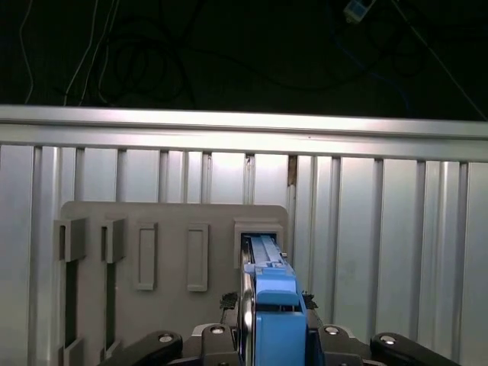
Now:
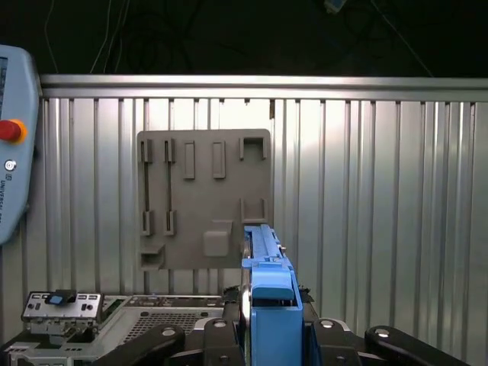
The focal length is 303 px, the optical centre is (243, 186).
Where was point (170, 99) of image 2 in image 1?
[123, 149]
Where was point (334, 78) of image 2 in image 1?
[398, 123]
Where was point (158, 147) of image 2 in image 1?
[95, 231]
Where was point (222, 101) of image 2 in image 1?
[207, 154]
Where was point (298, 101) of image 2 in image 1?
[336, 158]
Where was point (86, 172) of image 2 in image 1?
out of view
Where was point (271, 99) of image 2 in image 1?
[291, 154]
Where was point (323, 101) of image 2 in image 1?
[377, 159]
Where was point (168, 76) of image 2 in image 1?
[118, 111]
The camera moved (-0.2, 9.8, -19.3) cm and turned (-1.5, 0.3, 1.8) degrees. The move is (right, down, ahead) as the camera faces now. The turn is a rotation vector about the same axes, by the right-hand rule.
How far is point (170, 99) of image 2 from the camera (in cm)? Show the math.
In image 1: (123, 149)
Lens distortion: small
With the camera's turn undone = (123, 149) rotated by (1.5, -0.3, -1.8) degrees = (120, 145)
Shift in x = 120 - 170 = -50 px
Pixels from centre = 120 - 243 = -123 px
Depth = (focal length * move right - pixels from centre * move ahead) / shift = (303 * (-0.2) - (-123) * (-19.3)) / (-50) = (-60.6 - 2373.9) / (-50) = -2434.5 / (-50) = 48.7 cm
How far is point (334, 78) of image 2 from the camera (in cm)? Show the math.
In image 1: (398, 123)
Lens distortion: small
With the camera's turn undone = (398, 123) rotated by (1.5, -0.3, -1.8) degrees = (395, 110)
Shift in x = 395 - 334 = 61 px
Pixels from centre = 395 - 243 = 152 px
Depth = (focal length * move right - pixels from centre * move ahead) / shift = (303 * (-0.2) - 152 * (-19.3)) / 61 = (-60.6 - (-2933.6)) / 61 = 2873 / 61 = 47.1 cm
